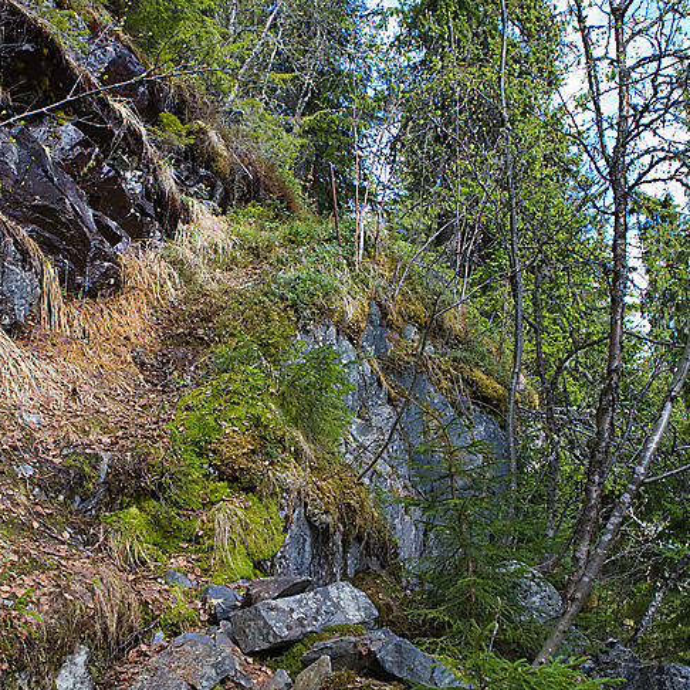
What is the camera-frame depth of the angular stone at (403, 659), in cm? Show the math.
Edge pixels: (373, 663), (434, 663)
True span across the line of sight ≈ 33.5 cm
Span in pixels = 434 − 373 = 61 px
Focal length ≈ 590 px
Depth = focal length × true span / span in pixels = 590 × 33.5 / 61 = 324.0 cm
